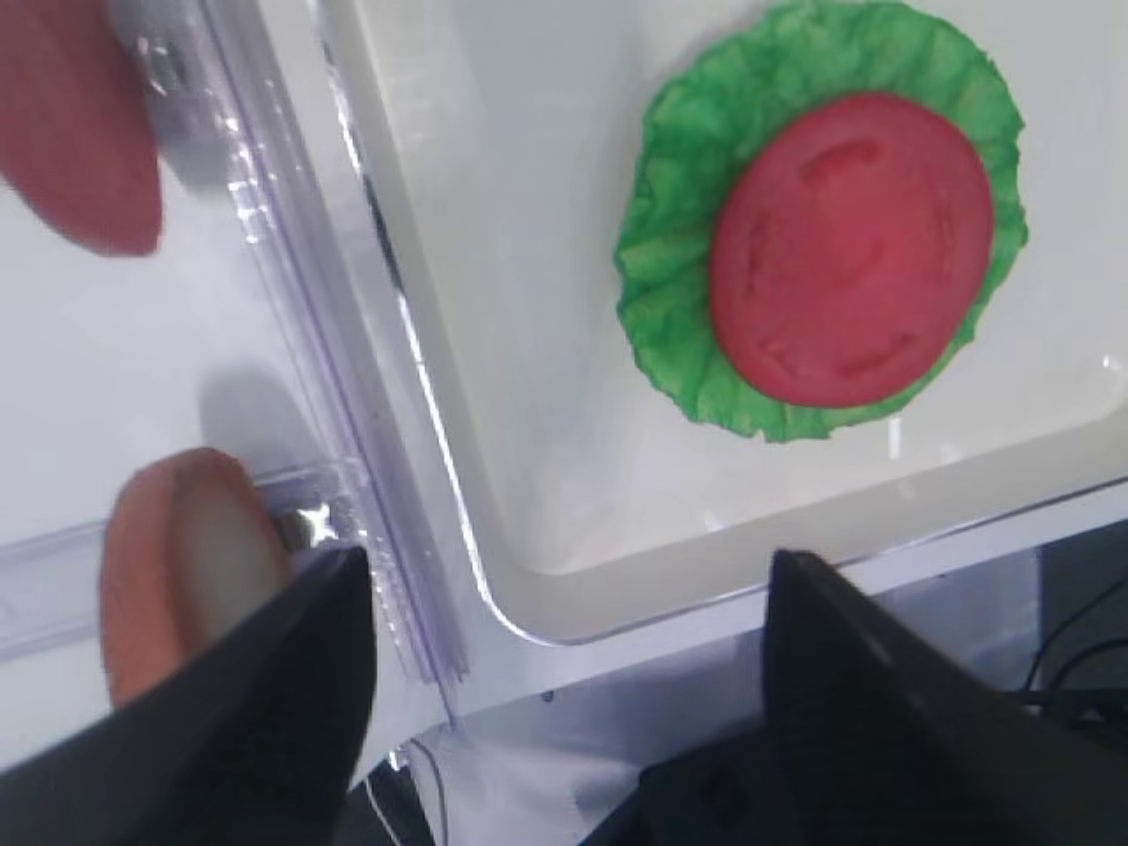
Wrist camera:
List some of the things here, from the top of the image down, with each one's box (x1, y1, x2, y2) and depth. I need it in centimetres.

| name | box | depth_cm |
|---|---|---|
| white tray | [328, 0, 1128, 642] | 23.2 |
| clear plastic container | [0, 0, 462, 694] | 23.8 |
| red tomato slice | [0, 0, 162, 256] | 16.1 |
| green lettuce leaf | [615, 2, 1029, 442] | 22.0 |
| red tomato slice | [710, 93, 994, 409] | 23.2 |
| red tomato slice | [100, 448, 291, 707] | 18.7 |

